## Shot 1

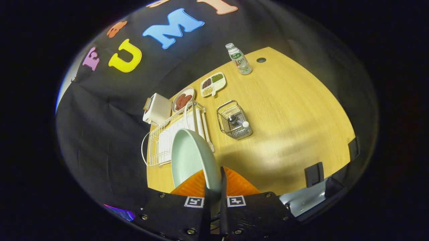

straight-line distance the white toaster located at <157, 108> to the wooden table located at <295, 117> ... 69.4 centimetres
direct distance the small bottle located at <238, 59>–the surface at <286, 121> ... 34.4 centimetres
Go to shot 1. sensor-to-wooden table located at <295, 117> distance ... 27.4 centimetres
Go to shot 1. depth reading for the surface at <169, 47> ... 50.0 centimetres
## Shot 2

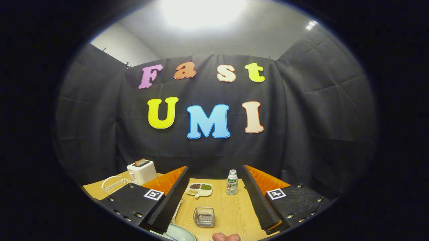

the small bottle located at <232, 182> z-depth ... 50.1 centimetres
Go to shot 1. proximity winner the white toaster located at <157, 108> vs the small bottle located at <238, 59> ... The small bottle
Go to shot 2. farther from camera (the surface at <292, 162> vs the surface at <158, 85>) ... The surface at <158, 85>
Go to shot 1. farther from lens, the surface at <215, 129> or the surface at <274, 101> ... The surface at <215, 129>
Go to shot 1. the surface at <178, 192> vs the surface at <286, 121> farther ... The surface at <286, 121>
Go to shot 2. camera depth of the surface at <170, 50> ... 168.5 centimetres
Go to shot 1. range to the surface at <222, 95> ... 50.2 centimetres
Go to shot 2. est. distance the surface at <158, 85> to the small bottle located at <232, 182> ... 106.0 centimetres
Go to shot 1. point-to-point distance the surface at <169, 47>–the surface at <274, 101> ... 73.4 centimetres
